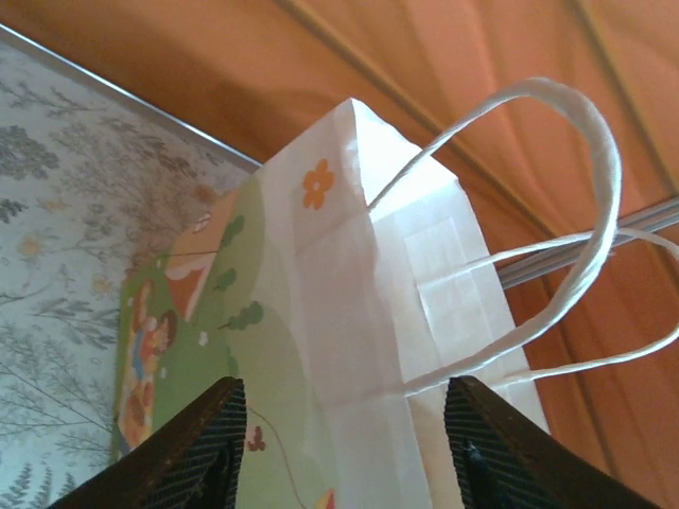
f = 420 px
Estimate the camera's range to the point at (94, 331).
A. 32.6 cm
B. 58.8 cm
A.
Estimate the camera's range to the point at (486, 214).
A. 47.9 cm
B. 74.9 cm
B.
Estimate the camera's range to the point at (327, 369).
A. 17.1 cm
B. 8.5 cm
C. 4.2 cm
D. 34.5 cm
A.
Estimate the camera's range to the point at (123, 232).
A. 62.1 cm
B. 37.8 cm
B.
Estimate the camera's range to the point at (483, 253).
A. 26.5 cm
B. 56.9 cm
A.
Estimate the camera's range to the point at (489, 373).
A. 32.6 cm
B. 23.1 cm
B.
